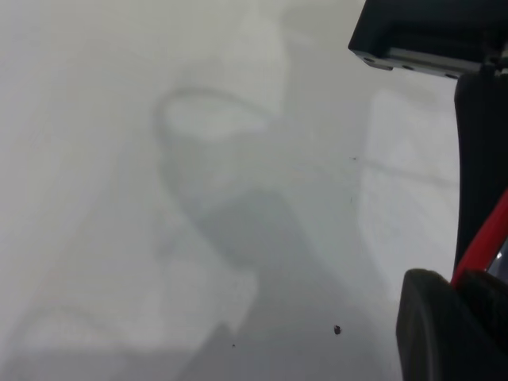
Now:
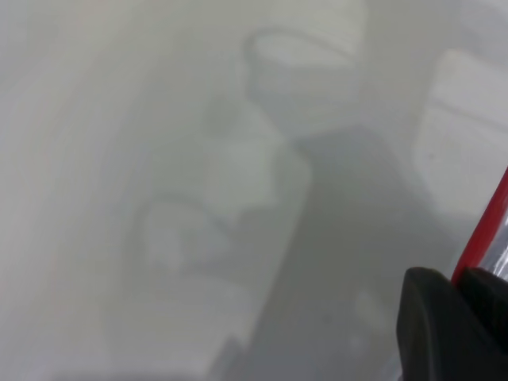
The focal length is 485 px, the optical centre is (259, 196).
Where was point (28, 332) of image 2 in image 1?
out of view
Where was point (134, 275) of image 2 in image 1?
[1, 317]
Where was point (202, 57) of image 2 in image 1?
[93, 59]
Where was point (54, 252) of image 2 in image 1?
out of view
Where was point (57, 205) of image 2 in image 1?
out of view
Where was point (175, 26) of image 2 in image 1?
[63, 24]
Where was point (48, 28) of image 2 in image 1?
out of view
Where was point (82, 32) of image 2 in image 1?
out of view
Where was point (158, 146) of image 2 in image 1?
[36, 164]
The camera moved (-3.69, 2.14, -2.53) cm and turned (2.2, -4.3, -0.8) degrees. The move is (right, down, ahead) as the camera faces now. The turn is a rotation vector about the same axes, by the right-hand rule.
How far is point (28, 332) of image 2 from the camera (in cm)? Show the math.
Match in image 1: out of view, so can't triangulate
Depth ~ 23.6 cm
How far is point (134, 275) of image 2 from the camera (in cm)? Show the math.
Match in image 1: (1, 317)
Lens distortion: small
Corrected for the turn = (1, 317) rotated by (-2.2, 4.3, 0.8) degrees = (42, 329)
Shift in x = 42 - 134 = -92 px
Pixels from centre = 42 - 259 = -217 px
Depth = (focal length * move right - pixels from centre * move ahead) / shift = (485 * (-3.69) - (-217) * (-2.53)) / (-92) = (-1789.65 - 549.01) / (-92) = -2338.66 / (-92) = 25.4 cm
